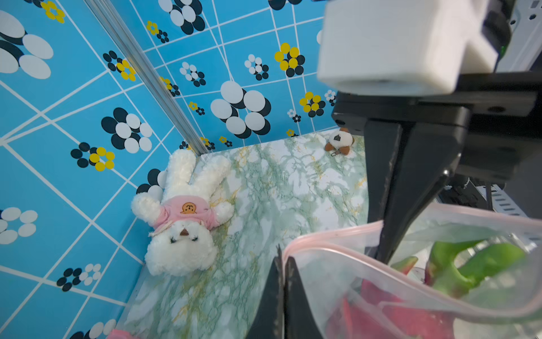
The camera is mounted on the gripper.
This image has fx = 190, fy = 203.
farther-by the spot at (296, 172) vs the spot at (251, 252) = 14cm.
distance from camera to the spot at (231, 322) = 36cm.
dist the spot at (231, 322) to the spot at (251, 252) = 12cm.
